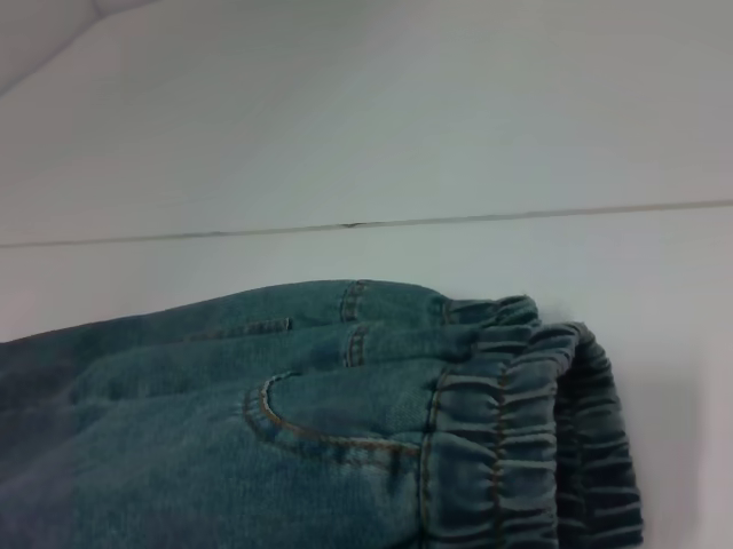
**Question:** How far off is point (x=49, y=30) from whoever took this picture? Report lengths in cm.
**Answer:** 103.6 cm.

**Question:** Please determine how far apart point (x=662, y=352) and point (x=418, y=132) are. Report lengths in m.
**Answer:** 0.276 m.

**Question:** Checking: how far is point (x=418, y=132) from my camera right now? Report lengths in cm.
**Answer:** 51.7 cm.

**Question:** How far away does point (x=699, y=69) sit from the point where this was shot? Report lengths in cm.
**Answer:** 45.2 cm.

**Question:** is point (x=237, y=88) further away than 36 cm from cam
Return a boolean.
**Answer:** True

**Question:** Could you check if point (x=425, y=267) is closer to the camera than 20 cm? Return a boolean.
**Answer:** False

